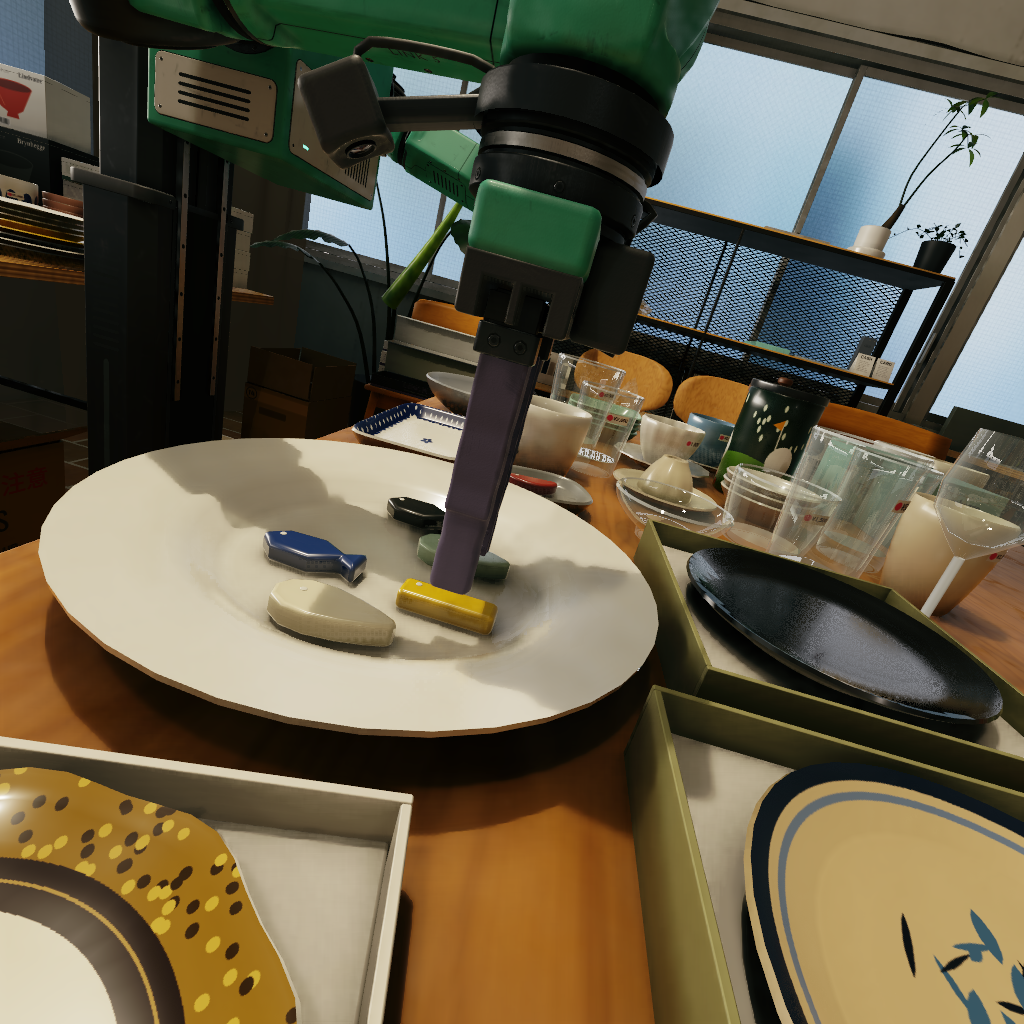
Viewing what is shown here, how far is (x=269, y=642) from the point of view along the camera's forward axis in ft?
0.592

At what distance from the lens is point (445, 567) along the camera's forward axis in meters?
0.218

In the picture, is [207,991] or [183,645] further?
[183,645]

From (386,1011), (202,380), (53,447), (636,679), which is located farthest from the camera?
(53,447)

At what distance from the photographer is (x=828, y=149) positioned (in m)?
2.418

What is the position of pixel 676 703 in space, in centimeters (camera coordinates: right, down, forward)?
(6.2, 7.2, 19.7)

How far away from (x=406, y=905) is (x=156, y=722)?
99 millimetres

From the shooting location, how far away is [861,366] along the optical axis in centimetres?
228.7

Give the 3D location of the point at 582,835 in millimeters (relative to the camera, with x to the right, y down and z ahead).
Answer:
(23, 106, 171)

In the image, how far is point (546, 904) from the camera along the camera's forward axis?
0.148m

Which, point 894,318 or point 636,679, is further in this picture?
point 894,318

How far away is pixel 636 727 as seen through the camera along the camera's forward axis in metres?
0.203

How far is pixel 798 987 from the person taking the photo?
11.2 cm

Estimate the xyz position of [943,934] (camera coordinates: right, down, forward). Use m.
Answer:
(0.115, 0.113, 0.140)

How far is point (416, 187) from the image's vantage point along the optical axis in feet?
9.070

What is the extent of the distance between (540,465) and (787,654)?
0.340 metres

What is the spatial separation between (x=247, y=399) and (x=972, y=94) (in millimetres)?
3271

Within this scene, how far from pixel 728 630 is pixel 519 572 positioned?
0.123 m

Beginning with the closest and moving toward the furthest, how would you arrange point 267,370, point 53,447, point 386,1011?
point 386,1011 → point 53,447 → point 267,370

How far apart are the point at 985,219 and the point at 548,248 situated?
3.383 m

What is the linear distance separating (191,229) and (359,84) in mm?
687

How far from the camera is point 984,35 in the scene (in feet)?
7.230

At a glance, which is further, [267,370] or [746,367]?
[746,367]
